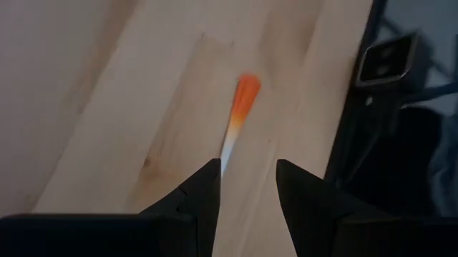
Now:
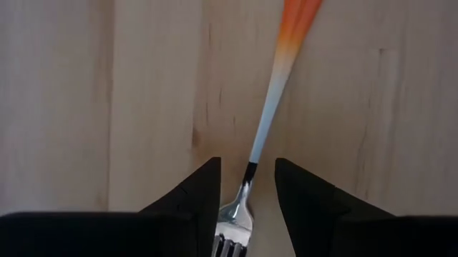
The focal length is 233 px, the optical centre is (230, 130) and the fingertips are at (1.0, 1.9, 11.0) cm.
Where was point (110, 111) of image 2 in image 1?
[79, 121]
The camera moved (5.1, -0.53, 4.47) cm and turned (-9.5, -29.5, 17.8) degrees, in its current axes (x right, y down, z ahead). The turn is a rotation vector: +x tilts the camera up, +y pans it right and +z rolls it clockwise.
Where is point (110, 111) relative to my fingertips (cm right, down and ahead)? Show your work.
Match in image 1: (79, 121)
Lens distortion: small
With the camera's turn undone = (79, 121) rotated by (9.5, 29.5, -17.8) degrees = (212, 109)
Shift in x = 212 - 110 = 102 px
Pixels from centre = 212 - 230 = -18 px
Depth = (focal length × move right - pixels from centre × move ahead) / shift = (233 × 5.1 - (-18) × 4.47) / 102 = (1188.3 - (-80.46)) / 102 = 1268.76 / 102 = 12.4 cm
Right of the camera = (x - centre x) × depth / focal length = (110 - 230) × 12.4 / 233 = -6.4 cm
Down from the camera = (y - centre y) × depth / focal length = (111 - 130) × 12.4 / 233 = -1.0 cm
From the fingertips = (right, down, depth) - fingertips = (-6.4, -1.0, 12.4) - (1.0, 1.9, 11.0) = (-7.4, -2.9, 1.4) cm
If I closed now, would that point be between the fingertips? no
